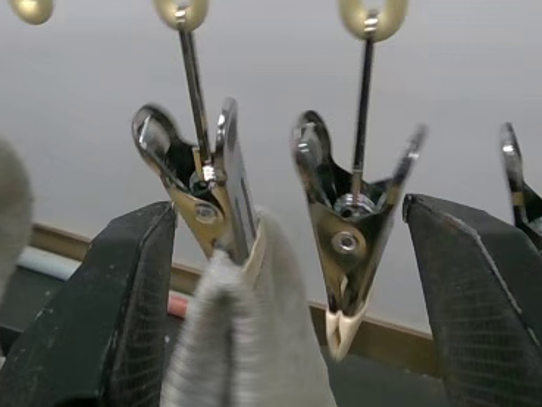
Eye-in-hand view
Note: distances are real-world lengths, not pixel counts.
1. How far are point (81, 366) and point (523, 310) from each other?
A straight line from point (81, 366) to point (523, 310) would be 5.1 centimetres long.
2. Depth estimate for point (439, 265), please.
Relative to the camera, point (439, 265) sits at a depth of 9.5 centimetres.
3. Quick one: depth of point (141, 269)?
Point (141, 269) has a depth from the camera of 7.8 centimetres.
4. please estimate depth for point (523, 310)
Point (523, 310) appears at a camera distance of 6.9 centimetres.
